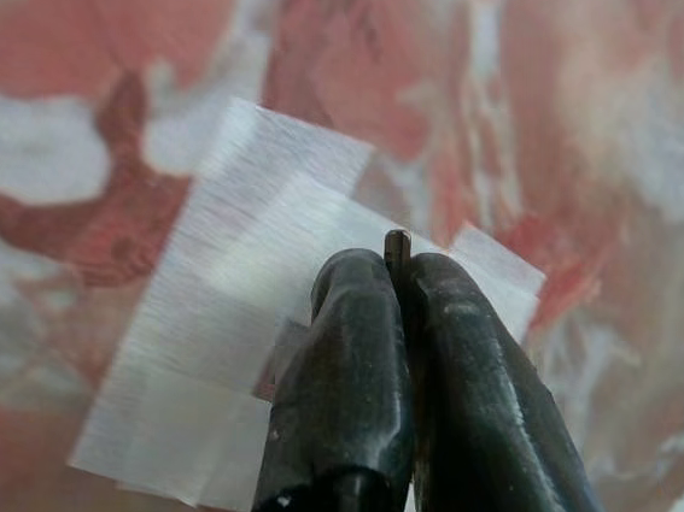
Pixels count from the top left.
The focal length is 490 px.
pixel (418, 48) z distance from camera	0.114 m
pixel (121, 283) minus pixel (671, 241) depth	-0.045 m
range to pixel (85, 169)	0.101 m
